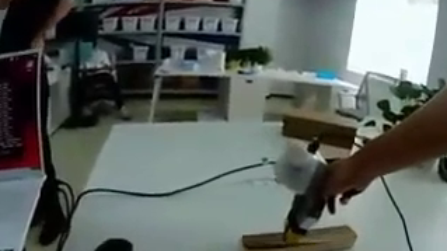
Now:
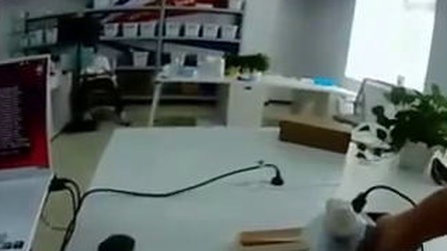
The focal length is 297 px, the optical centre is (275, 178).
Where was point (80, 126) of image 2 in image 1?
[79, 122]
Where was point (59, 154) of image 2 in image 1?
[57, 152]
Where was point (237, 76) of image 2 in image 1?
[238, 70]
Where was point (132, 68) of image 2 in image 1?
[132, 62]
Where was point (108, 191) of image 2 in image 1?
[105, 191]
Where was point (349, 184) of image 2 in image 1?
hidden
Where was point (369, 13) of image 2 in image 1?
[371, 6]
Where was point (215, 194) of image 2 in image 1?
[216, 193]
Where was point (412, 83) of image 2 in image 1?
[416, 77]
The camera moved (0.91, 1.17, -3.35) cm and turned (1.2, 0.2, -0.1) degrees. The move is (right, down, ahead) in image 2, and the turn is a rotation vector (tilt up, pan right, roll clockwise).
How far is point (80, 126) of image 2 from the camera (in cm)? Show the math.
Match in image 1: (79, 122)
Lens distortion: too large to triangulate
Depth ≈ 357.7 cm
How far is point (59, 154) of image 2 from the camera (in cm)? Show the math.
Match in image 1: (57, 152)
Lens distortion: too large to triangulate
Depth ≈ 273.9 cm
